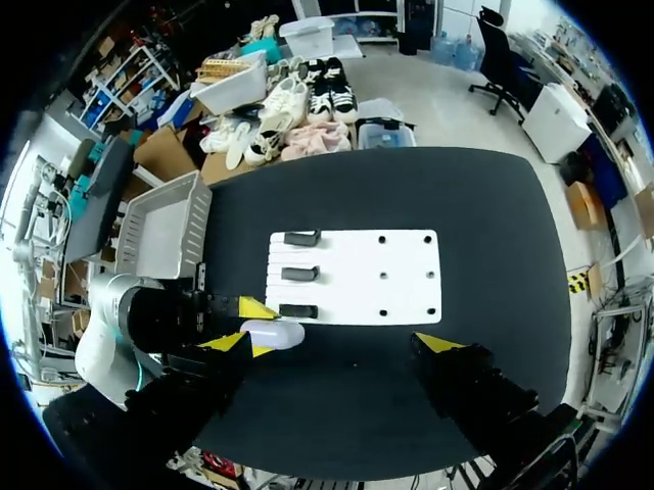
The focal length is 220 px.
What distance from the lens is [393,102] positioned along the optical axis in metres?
1.416

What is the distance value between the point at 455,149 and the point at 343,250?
35.1 centimetres

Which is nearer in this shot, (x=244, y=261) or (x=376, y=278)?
(x=376, y=278)

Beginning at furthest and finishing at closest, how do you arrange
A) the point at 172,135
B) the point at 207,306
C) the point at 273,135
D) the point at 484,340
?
the point at 172,135 → the point at 273,135 → the point at 484,340 → the point at 207,306

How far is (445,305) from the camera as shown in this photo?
1.053 feet

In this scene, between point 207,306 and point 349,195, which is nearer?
point 207,306

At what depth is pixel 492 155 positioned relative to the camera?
37.2cm

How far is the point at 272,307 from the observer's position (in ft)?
1.182

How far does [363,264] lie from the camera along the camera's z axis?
1.157 ft

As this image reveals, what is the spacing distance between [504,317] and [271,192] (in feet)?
1.731

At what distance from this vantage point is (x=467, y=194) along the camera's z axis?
0.360 metres

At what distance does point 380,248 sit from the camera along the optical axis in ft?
1.163

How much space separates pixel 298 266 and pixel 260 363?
19.6 centimetres

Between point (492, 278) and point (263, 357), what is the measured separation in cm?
44.4

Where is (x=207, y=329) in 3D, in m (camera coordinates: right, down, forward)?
(-0.133, 0.079, 0.195)

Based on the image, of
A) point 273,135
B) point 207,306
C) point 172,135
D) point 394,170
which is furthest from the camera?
point 172,135

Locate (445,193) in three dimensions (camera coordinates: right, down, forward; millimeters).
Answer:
(221, -123, 367)

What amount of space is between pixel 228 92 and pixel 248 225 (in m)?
0.932

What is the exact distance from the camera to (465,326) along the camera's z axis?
0.306 meters

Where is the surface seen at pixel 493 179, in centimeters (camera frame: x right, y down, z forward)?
(35.9, -17.2, 35.9)

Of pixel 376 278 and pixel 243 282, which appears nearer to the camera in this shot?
pixel 376 278

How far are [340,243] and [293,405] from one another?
1.012 ft

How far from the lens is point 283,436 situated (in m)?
0.303
